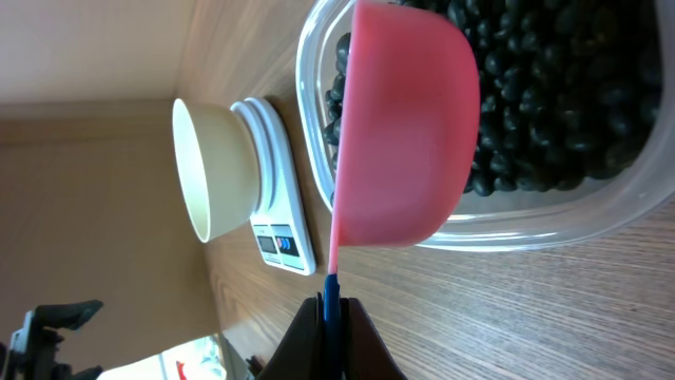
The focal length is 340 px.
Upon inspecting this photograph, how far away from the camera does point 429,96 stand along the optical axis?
0.086m

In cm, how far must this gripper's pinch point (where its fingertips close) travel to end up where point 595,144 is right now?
8.8

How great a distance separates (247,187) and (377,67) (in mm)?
302

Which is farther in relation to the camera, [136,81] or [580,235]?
[136,81]

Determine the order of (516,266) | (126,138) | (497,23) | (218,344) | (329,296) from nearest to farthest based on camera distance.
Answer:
(329,296), (497,23), (516,266), (126,138), (218,344)

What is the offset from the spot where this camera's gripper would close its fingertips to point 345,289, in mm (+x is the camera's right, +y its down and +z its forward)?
(12, 67, 251)

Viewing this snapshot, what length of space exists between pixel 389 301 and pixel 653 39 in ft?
0.790

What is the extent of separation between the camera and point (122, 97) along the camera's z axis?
100.8cm

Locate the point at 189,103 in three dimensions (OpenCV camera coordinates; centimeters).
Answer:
(-14.9, -8.8, 35.1)

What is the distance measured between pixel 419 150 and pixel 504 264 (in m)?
0.132

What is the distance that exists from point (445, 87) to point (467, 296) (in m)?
0.166

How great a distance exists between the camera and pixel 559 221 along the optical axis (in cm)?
9.3

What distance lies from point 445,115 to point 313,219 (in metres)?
0.298

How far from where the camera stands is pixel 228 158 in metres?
0.343

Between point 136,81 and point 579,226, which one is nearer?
point 579,226

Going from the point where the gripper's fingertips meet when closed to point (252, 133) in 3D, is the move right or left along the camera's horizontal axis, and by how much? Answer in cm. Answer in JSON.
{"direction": "left", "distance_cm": 8.9}

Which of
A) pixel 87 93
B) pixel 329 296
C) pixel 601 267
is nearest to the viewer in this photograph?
pixel 329 296

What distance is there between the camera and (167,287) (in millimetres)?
1041

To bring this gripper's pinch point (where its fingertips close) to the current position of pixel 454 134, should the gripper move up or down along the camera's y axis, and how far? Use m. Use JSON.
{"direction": "up", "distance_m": 0.049}

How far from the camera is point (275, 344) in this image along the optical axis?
59.9 centimetres

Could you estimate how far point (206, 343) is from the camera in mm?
2002

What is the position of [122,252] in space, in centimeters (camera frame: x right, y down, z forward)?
(-61.4, 18.5, 98.7)

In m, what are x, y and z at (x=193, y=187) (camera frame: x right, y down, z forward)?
(-0.192, -0.003, 0.466)

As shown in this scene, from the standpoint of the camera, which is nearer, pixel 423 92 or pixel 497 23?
pixel 423 92

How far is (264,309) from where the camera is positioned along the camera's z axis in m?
0.623

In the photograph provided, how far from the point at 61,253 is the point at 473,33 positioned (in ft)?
3.723

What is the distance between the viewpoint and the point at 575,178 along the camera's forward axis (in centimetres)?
10.8
